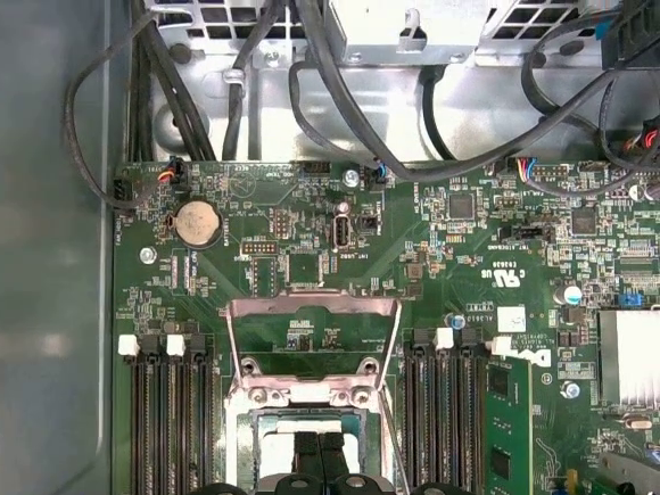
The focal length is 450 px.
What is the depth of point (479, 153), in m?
0.226
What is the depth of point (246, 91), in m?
0.228
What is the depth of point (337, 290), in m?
0.208
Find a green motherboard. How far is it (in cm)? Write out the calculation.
Location: (479, 261)
Edge pixels: (114, 338), (599, 354)
Apparent span = sqrt((599 - 114)**2 + (354 - 338)**2) = 485 px
Real span ~ 21.8 cm
Distance = focal length * real span / apparent span = 450 * 21.8 / 485 = 20.2 cm
